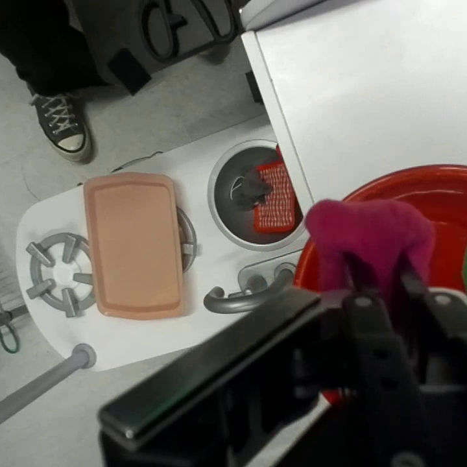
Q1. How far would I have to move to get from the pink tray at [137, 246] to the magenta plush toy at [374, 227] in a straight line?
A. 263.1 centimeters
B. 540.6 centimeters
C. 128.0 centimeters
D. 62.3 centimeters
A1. D

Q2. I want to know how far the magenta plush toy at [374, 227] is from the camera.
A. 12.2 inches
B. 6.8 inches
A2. B

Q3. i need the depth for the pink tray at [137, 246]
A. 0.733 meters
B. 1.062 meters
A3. A

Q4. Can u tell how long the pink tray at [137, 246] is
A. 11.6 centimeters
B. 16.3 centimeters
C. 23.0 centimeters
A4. C

